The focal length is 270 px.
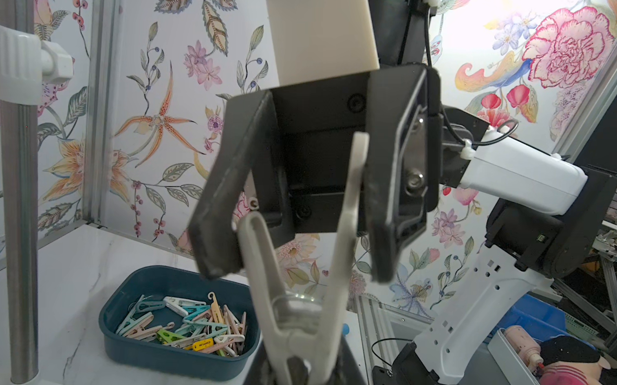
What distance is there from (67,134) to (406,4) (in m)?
0.727

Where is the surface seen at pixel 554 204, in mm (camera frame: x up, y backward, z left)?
(-13, -302, -268)

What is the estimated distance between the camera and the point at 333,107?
0.372 feet

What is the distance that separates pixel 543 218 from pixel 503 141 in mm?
148

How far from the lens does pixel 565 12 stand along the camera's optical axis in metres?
0.550

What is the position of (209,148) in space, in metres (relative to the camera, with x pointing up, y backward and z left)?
(0.100, -0.667, 0.241)

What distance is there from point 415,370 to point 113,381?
44.3 centimetres

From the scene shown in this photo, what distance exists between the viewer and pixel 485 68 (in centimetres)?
58.6

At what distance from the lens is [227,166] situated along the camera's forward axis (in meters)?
0.079

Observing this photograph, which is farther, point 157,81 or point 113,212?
point 113,212

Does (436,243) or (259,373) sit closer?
(259,373)

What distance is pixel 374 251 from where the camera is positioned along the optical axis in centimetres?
6.9

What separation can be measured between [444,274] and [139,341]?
69.6 centimetres

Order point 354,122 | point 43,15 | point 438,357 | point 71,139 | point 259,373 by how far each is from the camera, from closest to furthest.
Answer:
point 259,373 → point 354,122 → point 438,357 → point 43,15 → point 71,139

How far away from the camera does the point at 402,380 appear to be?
0.428 metres

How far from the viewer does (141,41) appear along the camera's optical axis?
603 mm

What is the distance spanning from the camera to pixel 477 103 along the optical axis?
23.92 inches
